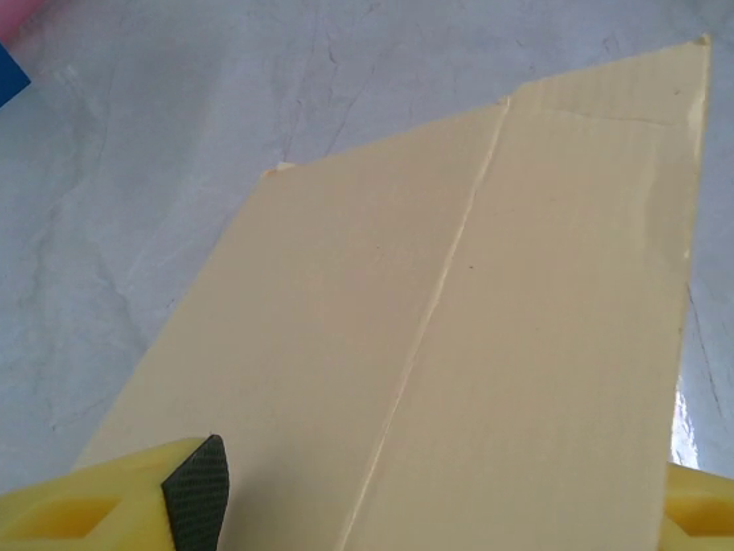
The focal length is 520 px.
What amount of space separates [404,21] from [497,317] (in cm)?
26.1

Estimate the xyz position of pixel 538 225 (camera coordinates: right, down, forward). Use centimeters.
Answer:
(3.1, -0.9, 9.2)

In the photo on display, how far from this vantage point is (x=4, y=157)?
27.3cm

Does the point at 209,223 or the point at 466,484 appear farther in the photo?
the point at 209,223

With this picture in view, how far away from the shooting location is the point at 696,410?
0.168 metres

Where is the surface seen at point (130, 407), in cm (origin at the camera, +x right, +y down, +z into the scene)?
(-6.3, 3.5, 14.0)

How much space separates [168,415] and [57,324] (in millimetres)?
119

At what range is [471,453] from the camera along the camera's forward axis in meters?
0.073

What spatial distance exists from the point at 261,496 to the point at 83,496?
0.031m

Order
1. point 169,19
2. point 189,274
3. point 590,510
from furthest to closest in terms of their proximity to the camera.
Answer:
point 169,19, point 189,274, point 590,510

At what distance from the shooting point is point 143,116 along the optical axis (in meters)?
0.278

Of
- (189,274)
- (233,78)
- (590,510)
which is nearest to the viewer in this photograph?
(590,510)

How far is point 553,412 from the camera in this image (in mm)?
70

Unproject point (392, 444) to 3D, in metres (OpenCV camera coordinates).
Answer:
(0.004, 0.027, 0.082)

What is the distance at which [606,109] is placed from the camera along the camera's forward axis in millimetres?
100

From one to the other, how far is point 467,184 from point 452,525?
0.224ft

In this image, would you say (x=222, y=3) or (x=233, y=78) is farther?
(x=222, y=3)

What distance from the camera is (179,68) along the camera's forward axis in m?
0.297

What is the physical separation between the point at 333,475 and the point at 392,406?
1.5cm

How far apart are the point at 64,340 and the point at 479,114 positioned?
184mm

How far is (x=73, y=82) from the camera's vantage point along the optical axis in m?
0.301

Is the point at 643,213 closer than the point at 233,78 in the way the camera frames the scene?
Yes

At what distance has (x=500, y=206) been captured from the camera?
0.100 m
